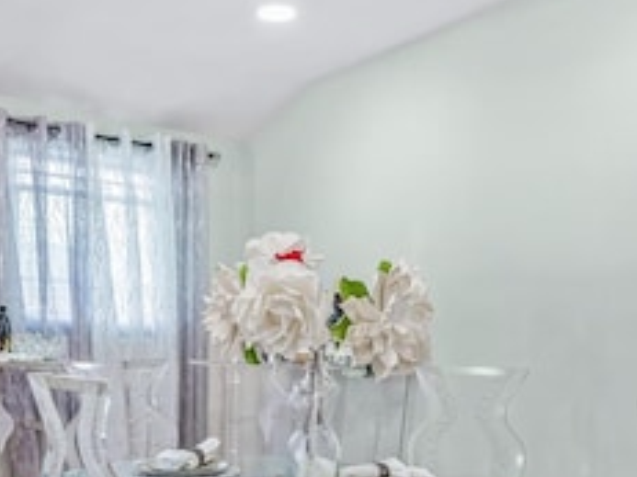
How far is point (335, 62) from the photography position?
3.70 m

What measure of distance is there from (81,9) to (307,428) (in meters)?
1.89

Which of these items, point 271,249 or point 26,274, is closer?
point 271,249

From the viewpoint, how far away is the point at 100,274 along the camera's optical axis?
371 centimetres

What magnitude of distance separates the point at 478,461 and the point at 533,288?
653 mm

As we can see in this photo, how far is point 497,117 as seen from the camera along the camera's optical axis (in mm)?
3099

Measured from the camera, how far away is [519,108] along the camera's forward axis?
303cm

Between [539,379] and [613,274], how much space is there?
1.42 feet

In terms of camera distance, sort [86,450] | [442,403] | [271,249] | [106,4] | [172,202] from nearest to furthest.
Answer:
[86,450] → [271,249] → [442,403] → [106,4] → [172,202]

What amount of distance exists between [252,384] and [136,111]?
1357mm

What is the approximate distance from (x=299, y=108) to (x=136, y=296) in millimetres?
1158

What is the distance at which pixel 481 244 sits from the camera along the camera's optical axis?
3090 mm

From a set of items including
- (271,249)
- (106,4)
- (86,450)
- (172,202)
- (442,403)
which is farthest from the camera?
(172,202)

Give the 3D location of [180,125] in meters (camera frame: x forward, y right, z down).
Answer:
(4.13, -0.67, -0.52)

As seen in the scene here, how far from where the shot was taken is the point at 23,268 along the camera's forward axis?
3.54 meters

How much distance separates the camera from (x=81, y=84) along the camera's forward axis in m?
3.64

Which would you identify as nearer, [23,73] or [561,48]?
[561,48]

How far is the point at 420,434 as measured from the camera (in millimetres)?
2527

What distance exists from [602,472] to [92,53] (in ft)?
8.07

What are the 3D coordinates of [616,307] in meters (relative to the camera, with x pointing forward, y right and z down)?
(2.66, 0.94, 0.23)

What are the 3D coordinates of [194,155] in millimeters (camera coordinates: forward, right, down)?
(4128, -601, -382)

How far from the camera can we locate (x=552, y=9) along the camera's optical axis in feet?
9.69
